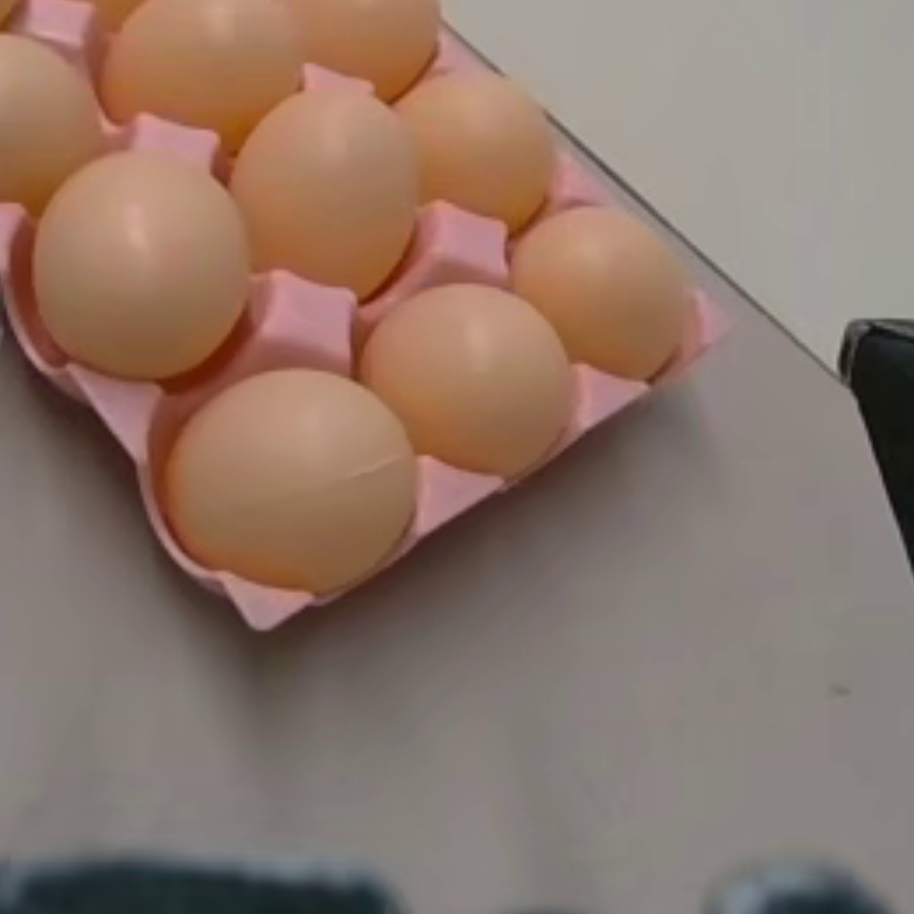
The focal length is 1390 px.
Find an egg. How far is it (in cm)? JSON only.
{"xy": [288, 485], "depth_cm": 22.9}
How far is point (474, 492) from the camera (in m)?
0.253
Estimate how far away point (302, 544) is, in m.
0.229
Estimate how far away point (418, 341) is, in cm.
26.0
